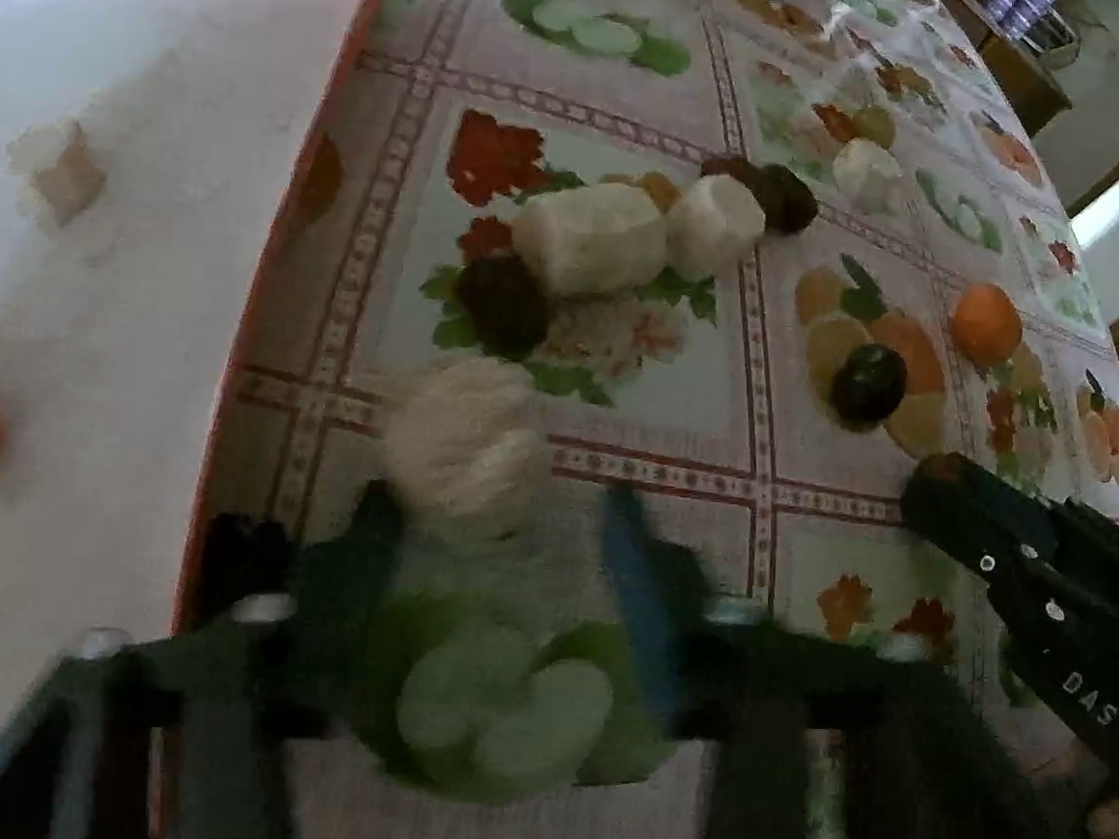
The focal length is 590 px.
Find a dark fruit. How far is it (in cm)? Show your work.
Pixel: (497, 293)
Edge pixels: (477, 259), (531, 350)
Apparent size = √((531 - 477)² + (350 - 259)²) = 106 px
Actual size ≈ 2.6 cm
Depth = focal length × actual size / apparent size = 590 × 2.6 / 106 = 14.5 cm
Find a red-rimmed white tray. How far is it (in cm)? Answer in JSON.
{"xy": [197, 37], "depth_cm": 16.9}
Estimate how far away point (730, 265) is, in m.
0.166
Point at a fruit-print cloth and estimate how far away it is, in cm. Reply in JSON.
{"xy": [476, 102], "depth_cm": 18.6}
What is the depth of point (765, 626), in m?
0.075
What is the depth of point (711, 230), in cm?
15.6
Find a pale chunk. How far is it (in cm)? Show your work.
Pixel: (588, 241)
Edge pixels: (580, 188), (599, 293)
Apparent size = √((599 - 580)² + (293 - 188)²) = 107 px
Actual size ≈ 2.7 cm
Depth = focal length × actual size / apparent size = 590 × 2.7 / 107 = 14.9 cm
